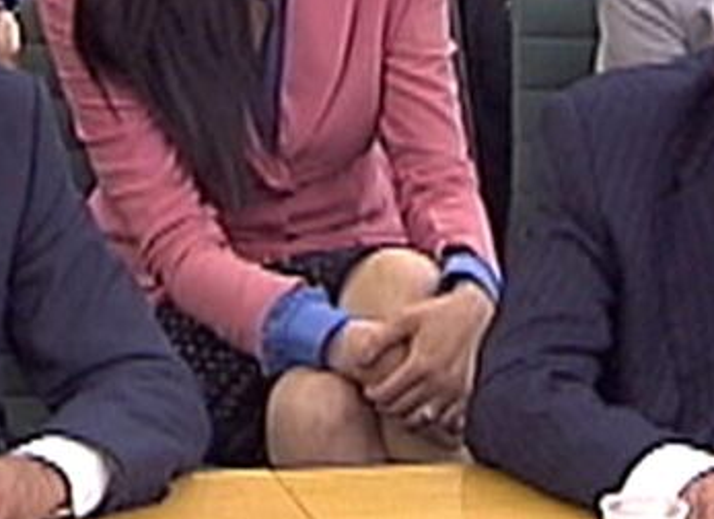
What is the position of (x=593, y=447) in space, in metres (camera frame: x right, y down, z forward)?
(0.22, 0.17, 6.07)

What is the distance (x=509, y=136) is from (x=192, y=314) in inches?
44.0

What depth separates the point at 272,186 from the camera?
27.1 feet

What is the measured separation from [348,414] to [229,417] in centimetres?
38

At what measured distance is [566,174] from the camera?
6.53m

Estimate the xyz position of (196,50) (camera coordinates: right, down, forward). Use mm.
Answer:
(-195, -253, 8076)

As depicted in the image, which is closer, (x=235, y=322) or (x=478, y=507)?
(x=478, y=507)

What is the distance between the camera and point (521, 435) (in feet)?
20.4

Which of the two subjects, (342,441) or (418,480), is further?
(342,441)

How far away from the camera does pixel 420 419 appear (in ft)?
25.0

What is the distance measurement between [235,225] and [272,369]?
1.38 feet

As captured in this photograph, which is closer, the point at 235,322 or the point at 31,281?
the point at 31,281

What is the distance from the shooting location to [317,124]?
27.1 ft

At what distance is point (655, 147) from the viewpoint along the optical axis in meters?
6.51

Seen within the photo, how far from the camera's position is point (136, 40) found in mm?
7997

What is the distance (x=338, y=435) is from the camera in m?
7.66

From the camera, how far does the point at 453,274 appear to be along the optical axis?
8008 millimetres

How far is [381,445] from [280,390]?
0.44 feet

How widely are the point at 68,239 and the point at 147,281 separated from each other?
5.25 feet

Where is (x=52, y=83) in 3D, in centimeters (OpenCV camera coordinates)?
(-37, -22, 817)

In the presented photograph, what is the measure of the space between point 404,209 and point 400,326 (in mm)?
813
